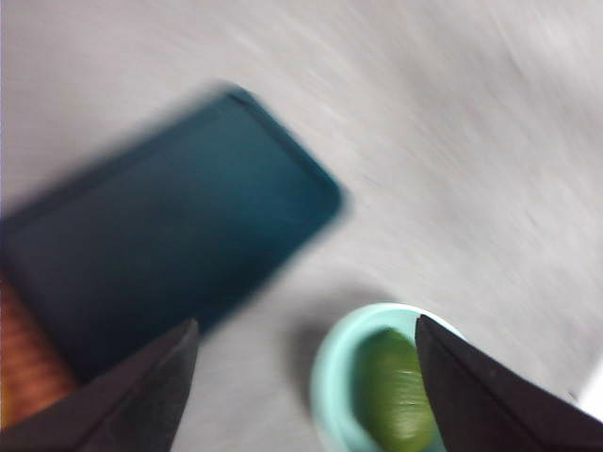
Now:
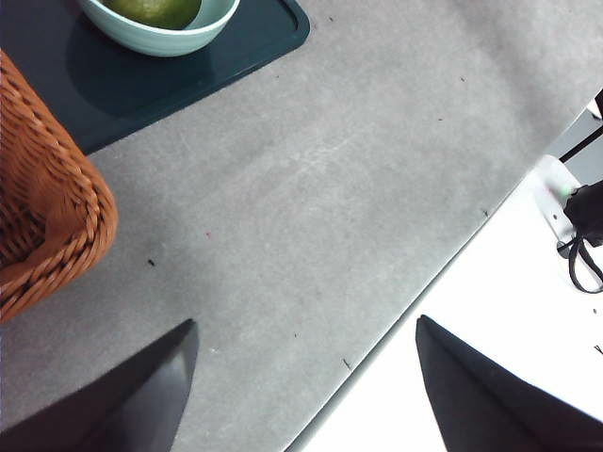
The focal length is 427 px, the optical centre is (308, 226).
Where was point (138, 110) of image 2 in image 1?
hidden
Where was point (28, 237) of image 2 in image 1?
out of view
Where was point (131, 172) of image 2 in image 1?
hidden
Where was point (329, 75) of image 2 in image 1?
[366, 247]
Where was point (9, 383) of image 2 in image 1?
out of view
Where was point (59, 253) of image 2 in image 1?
out of view
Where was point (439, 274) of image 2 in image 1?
out of view
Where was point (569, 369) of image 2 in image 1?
out of view
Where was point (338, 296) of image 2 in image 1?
out of view
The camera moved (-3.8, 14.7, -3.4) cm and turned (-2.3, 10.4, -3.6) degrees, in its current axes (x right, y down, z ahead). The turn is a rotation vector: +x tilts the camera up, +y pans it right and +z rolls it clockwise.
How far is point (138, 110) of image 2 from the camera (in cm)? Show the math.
Same point in image 1: hidden, so can't triangulate
Estimated depth ≈ 31.1 cm
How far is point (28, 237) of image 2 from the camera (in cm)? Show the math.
Same point in image 1: out of view, so can't triangulate
Estimated depth ≈ 25.5 cm
